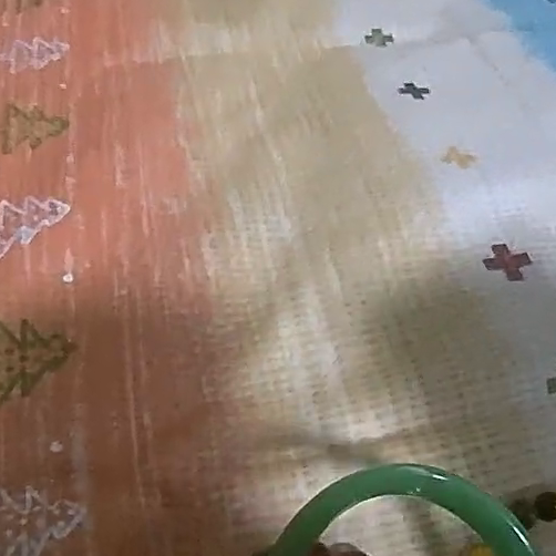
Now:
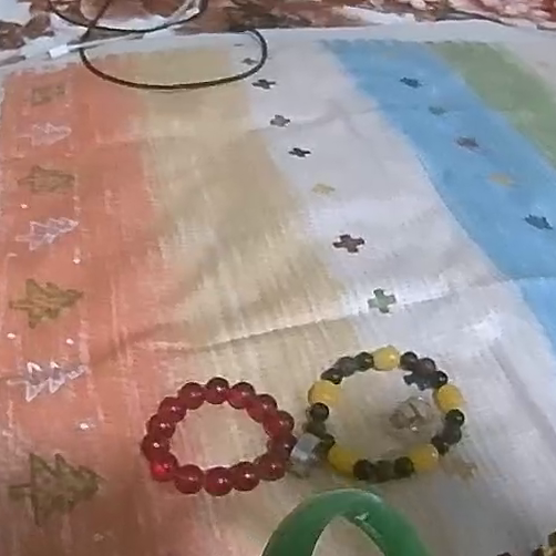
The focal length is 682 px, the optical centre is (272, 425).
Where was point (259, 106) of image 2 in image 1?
[346, 14]
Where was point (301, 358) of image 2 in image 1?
hidden
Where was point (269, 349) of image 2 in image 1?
hidden
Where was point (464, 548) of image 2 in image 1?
out of view
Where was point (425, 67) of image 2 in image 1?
out of view
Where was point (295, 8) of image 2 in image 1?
out of view
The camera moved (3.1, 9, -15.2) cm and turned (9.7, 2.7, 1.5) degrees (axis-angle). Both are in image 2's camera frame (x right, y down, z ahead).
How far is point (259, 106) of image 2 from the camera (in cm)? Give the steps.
Same point in image 1: (346, 14)
Lens distortion: too large to triangulate
Estimated depth ~ 52.1 cm
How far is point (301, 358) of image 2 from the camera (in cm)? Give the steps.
Same point in image 1: hidden, so can't triangulate
Estimated depth ~ 35.8 cm
